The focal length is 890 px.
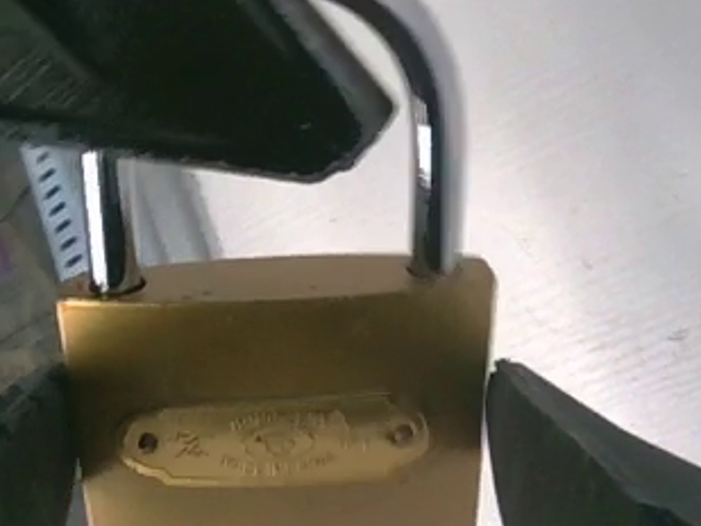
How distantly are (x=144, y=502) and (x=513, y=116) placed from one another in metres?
0.252

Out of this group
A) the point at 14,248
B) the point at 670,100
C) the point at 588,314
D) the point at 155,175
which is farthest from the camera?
the point at 14,248

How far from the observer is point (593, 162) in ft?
1.095

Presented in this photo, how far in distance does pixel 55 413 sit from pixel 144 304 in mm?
23

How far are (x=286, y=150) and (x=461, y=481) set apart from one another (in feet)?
0.205

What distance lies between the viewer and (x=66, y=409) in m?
0.134

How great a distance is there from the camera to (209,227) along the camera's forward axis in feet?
1.453

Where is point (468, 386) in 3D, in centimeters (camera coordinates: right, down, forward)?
(1.8, 1.9, 13.7)

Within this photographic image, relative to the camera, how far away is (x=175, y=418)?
5.15 inches

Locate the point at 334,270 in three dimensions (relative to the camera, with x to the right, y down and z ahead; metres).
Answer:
(-0.003, 0.001, 0.135)

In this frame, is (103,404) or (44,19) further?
(103,404)

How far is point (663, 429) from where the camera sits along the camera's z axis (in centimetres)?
32.8

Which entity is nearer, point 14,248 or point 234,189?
point 234,189

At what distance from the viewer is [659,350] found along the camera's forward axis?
327 mm

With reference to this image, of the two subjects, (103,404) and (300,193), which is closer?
(103,404)

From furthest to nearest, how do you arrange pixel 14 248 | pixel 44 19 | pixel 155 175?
pixel 14 248 > pixel 155 175 > pixel 44 19

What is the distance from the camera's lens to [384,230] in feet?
1.265

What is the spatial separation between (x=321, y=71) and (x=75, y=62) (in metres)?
0.030

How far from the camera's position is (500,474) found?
0.144m

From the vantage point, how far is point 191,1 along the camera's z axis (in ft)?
0.344

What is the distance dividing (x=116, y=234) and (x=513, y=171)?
0.820 feet

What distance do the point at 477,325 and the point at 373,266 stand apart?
0.059ft

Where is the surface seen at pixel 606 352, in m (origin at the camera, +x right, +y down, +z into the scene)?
(0.096, 0.034, 0.337)
